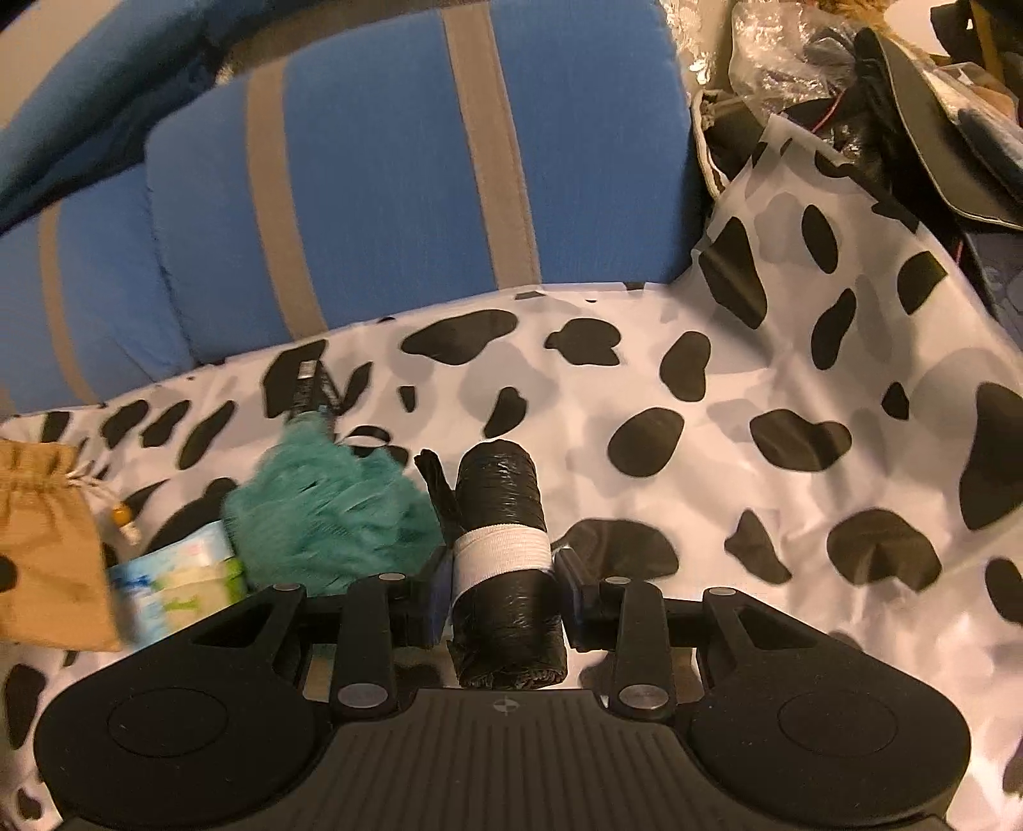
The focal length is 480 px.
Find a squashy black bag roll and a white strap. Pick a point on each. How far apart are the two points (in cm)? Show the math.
Squashy black bag roll: at (509, 642), depth: about 10.6 cm
White strap: at (488, 552), depth: about 12.4 cm
Difference in the image plane: about 1.9 cm
Depth difference = 12.4 - 10.6 = 1.8 cm
Distance = sqrt(difference in the image plane^2 + depth difference^2) = sqrt(1.9^2 + 1.8^2) = 2.6 cm
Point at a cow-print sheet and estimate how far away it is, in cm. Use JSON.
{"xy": [800, 422], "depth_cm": 29.2}
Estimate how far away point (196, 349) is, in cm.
49.3
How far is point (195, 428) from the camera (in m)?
0.428
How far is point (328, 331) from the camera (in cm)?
46.4
